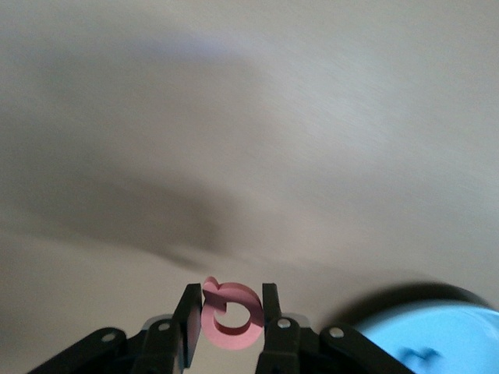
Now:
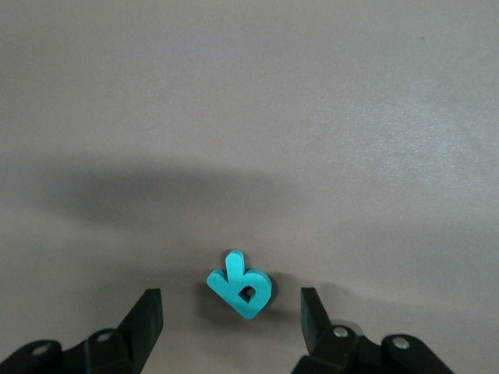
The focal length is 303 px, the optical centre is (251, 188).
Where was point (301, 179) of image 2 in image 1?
out of view
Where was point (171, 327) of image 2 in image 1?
out of view
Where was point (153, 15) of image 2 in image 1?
out of view
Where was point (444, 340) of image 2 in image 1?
[53, 325]
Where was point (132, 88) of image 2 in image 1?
out of view
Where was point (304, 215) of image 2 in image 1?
out of view
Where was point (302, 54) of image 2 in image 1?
out of view
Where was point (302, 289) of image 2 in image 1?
on the gripper
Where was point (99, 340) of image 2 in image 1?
on the gripper
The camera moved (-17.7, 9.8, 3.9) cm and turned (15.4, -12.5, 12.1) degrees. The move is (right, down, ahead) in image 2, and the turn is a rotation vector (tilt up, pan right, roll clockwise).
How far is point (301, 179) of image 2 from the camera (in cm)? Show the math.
Match in image 1: out of view, so can't triangulate
Depth by eye ≈ 16.8 cm
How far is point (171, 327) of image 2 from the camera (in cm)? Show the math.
Match in image 1: out of view, so can't triangulate
Depth by eye ≈ 18.4 cm
